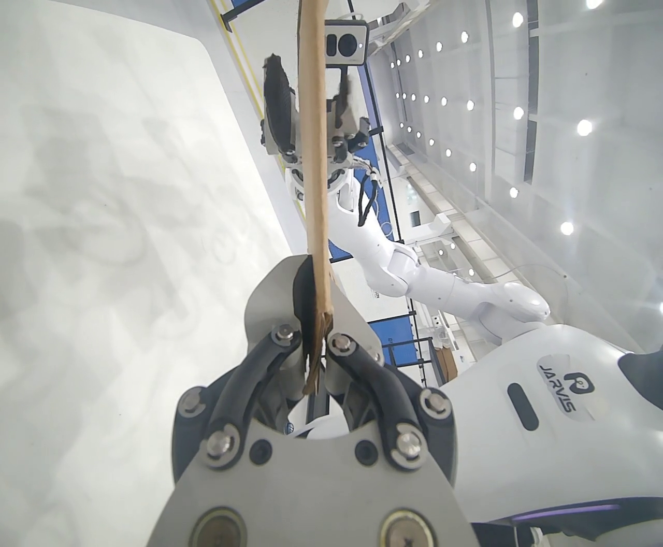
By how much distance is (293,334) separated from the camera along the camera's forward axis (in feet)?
0.30

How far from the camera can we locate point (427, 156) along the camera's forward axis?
20.141 feet

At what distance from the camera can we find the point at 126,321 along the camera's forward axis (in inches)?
9.02

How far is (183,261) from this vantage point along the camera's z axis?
1.044 ft

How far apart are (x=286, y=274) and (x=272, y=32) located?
10.396 feet

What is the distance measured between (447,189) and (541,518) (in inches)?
261.04

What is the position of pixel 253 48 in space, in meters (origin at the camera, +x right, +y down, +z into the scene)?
(-0.627, -2.266, 2.320)

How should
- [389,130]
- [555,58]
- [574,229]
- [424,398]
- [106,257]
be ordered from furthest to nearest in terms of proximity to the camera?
[389,130] → [574,229] → [555,58] → [106,257] → [424,398]

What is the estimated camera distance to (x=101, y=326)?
206 millimetres

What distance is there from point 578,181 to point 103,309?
15.820 ft

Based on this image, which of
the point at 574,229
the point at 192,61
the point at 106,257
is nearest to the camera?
the point at 106,257

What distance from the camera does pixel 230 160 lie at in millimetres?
495

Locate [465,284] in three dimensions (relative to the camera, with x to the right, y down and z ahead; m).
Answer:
(0.337, 0.015, 0.553)

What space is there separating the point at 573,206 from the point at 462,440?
14.938 ft

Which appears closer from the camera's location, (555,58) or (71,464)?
(71,464)

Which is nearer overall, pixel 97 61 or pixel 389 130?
pixel 97 61

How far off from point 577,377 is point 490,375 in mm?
117

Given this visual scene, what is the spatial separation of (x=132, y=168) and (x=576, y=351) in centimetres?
64.3

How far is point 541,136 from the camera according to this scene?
3.36 meters

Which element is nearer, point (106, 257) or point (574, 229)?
point (106, 257)

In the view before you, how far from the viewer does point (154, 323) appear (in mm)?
258

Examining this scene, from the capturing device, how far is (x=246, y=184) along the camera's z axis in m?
0.54

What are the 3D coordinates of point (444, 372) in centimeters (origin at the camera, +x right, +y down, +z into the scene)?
(94.7, 70.2, 180.9)
